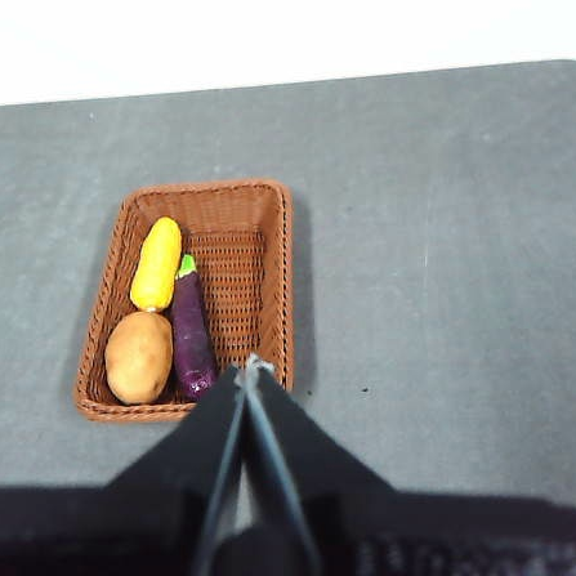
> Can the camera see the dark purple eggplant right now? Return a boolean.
True
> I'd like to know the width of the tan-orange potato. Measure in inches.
2.3 inches.
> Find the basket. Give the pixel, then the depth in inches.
(262,235), 26.5 inches
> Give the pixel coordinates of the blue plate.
Blue plate not found.
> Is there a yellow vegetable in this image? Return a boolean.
True
